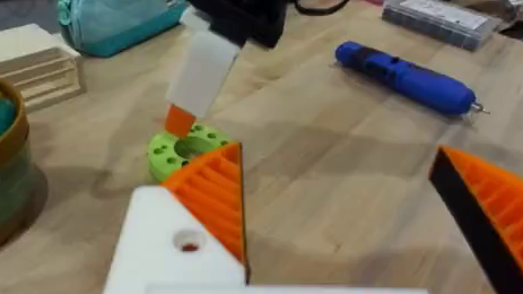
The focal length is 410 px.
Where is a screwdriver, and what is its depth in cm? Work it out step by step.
Position in the image: (430, 87)
Edges: (339, 46), (484, 112)
Span in the image = √((484 - 339)² + (112 - 46)²) = 159 px
Real span ≈ 22.2 cm
Distance = focal length × real span / span in the image = 410 × 22.2 / 159 = 57.2 cm
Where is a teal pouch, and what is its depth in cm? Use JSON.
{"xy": [122, 6], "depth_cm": 59.4}
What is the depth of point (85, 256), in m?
0.328
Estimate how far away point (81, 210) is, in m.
0.364
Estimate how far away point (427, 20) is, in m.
0.774
